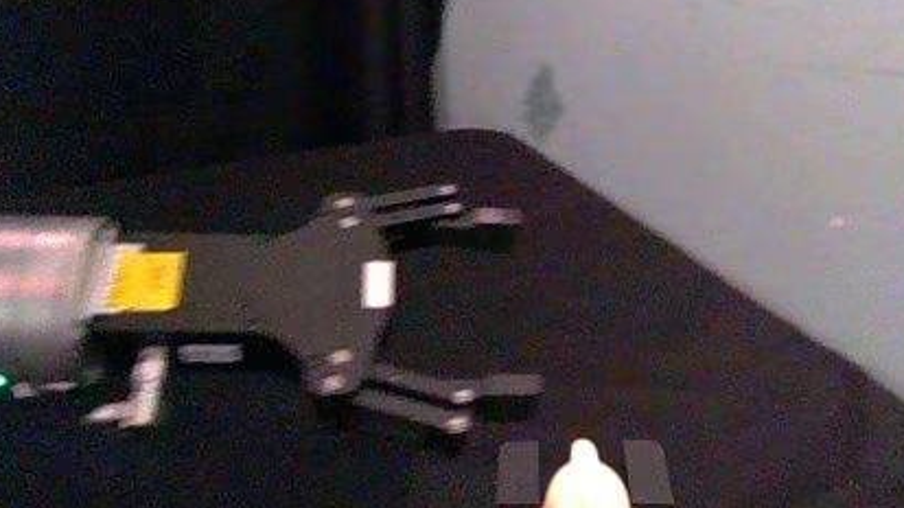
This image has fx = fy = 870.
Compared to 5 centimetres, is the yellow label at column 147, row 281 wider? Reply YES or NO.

NO.

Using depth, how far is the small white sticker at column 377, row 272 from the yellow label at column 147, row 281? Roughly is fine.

8 centimetres.

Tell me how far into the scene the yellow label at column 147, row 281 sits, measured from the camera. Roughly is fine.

29 centimetres.

